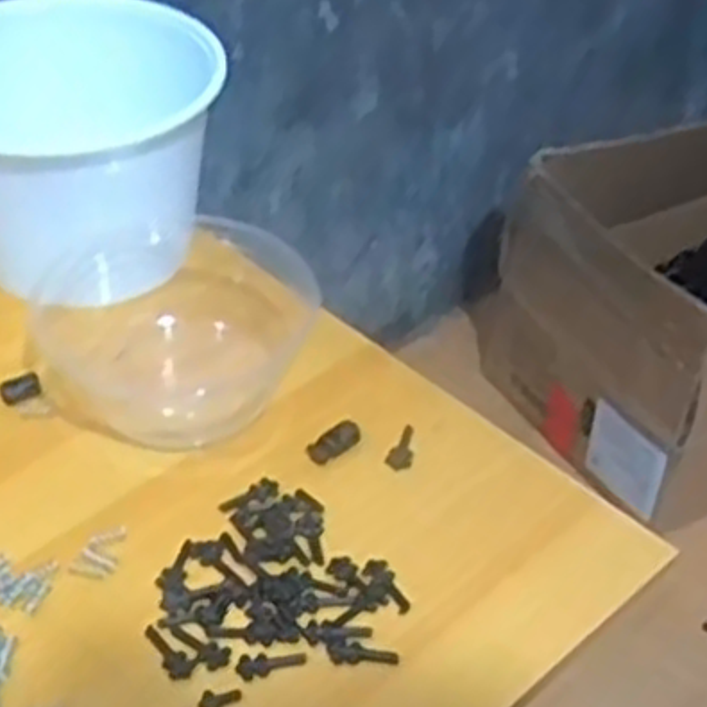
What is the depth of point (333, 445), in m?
0.564
